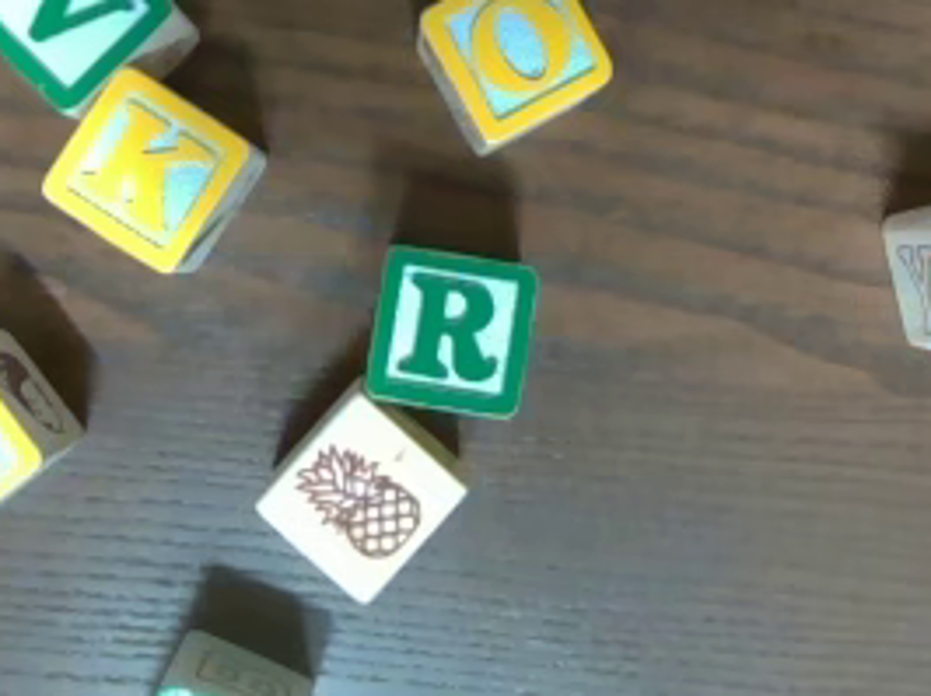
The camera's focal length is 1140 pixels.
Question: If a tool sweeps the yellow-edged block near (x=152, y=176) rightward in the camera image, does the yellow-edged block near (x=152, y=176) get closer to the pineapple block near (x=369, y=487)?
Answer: yes

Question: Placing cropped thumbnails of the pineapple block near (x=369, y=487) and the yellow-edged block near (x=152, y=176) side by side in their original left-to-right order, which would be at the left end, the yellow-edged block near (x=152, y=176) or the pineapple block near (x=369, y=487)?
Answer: the yellow-edged block

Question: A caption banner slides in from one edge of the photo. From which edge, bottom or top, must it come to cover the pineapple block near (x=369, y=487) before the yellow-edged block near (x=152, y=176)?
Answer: bottom

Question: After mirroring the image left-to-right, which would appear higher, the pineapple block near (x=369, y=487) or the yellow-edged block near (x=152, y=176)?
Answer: the yellow-edged block

